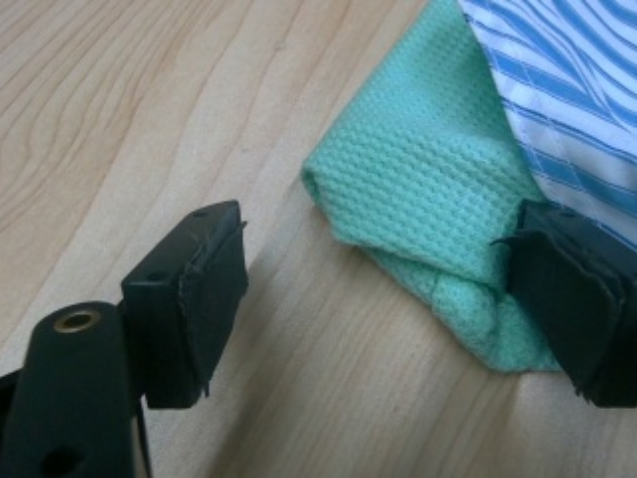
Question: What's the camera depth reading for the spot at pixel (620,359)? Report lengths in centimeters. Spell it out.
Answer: Seven centimetres

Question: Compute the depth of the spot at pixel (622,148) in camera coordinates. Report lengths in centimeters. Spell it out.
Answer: Eight centimetres

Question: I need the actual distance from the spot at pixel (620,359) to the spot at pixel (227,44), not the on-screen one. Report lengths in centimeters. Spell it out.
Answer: Thirteen centimetres

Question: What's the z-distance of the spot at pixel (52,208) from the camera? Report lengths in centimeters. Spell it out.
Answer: Twelve centimetres

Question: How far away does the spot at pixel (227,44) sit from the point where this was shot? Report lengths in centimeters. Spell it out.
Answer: Fourteen centimetres

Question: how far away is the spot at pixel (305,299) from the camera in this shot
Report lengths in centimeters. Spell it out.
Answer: Ten centimetres

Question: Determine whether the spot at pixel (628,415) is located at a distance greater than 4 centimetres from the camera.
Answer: Yes

